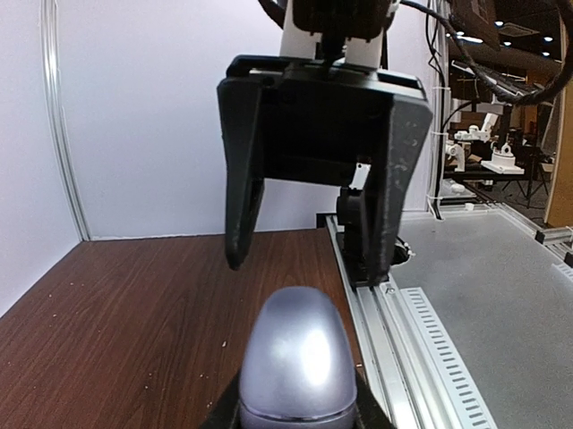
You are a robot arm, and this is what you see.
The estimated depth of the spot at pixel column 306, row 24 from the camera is 0.095 m.
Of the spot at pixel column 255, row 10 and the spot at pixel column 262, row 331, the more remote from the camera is the spot at pixel column 255, row 10.
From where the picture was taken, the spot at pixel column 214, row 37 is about 0.594 m away.
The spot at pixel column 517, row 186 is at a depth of 3.470 m.
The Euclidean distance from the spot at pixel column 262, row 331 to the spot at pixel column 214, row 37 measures 0.715 m.
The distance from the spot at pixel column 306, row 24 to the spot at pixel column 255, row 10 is 0.641 m.
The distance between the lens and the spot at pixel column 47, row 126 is 0.613 m.
